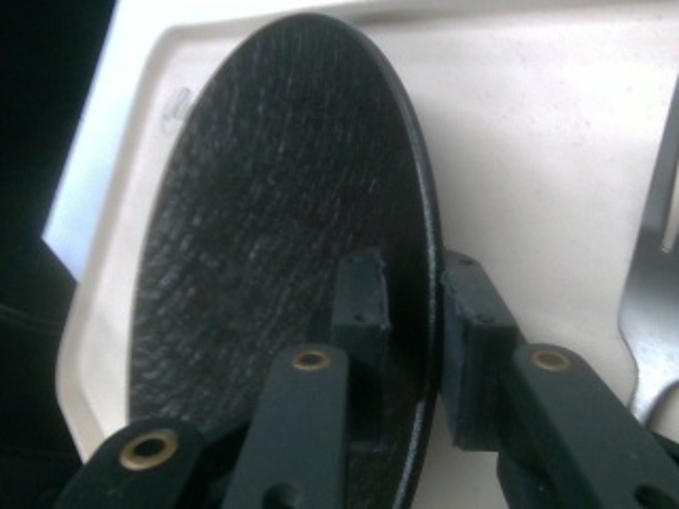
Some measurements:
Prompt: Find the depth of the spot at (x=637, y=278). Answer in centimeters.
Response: About 10.0cm.

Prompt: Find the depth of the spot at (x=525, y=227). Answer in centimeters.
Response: About 12.2cm.

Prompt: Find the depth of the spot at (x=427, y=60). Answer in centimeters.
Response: About 15.6cm.

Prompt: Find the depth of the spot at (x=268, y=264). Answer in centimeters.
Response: About 17.1cm.

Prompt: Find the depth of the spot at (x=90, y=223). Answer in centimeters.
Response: About 38.3cm.

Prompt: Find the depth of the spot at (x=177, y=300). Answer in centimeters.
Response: About 20.4cm.

